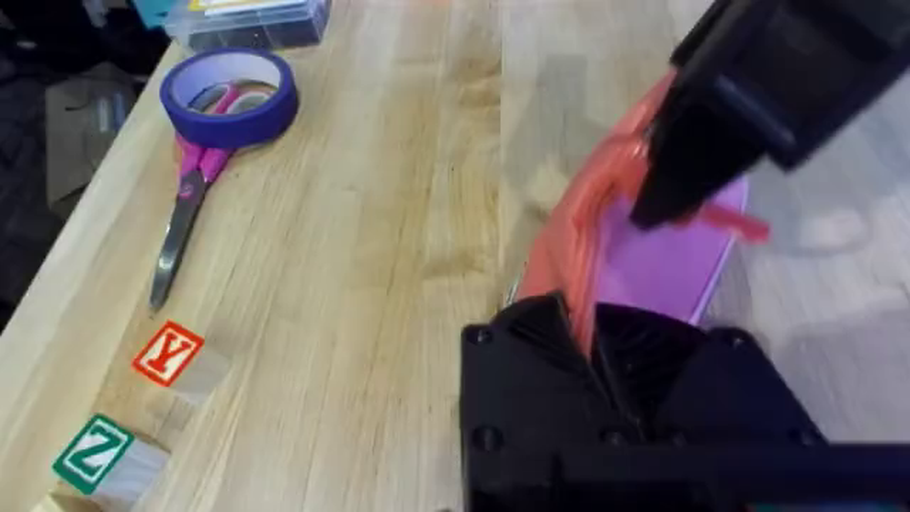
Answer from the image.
Q: Tell me how wide the blue tape roll at pixel (229, 64) is. Tell me briefly.
A: The blue tape roll at pixel (229, 64): about 9.2 centimeters.
Q: How long is the block at pixel (181, 364) from one end to the other? Tell me briefly.
A: Maybe 4.1 centimeters.
